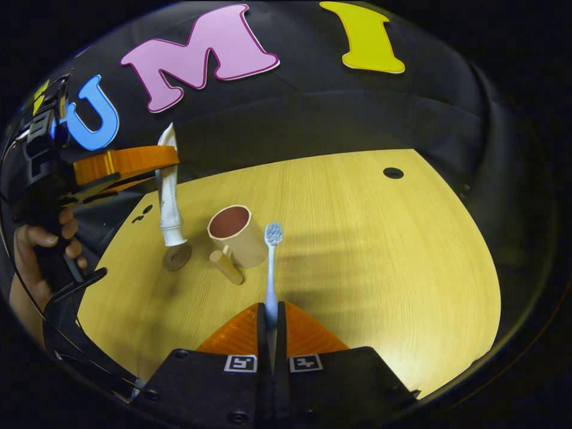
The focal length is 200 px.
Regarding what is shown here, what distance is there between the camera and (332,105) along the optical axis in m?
0.392

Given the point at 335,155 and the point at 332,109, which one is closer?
the point at 332,109

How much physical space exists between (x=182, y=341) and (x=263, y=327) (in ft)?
0.872

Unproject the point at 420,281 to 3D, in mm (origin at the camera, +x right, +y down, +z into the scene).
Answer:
(209, 112, 221)

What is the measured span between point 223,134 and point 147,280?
473mm

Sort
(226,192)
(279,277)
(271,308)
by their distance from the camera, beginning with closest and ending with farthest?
(271,308), (279,277), (226,192)

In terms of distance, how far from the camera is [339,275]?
0.272 meters

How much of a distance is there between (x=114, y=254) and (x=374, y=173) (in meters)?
0.852

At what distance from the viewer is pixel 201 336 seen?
0.230 meters

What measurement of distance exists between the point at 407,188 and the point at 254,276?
382 mm

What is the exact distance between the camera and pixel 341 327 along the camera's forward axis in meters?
0.210

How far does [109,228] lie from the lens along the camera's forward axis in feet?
2.161

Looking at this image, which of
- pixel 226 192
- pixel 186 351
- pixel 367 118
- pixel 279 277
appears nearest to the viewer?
pixel 186 351

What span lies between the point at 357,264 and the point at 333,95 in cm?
41.9

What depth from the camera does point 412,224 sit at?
0.300m

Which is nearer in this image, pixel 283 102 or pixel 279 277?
pixel 279 277

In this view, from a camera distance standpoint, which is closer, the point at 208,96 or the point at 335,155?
the point at 208,96

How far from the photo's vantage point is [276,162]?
57.3 cm

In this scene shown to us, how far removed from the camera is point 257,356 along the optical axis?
66 mm

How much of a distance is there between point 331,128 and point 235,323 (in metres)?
0.514

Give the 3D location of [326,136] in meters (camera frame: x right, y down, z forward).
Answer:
(0.114, -0.243, 0.478)

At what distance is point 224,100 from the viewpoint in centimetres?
36.7

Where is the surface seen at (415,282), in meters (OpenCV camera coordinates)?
(0.199, 0.113, 0.224)
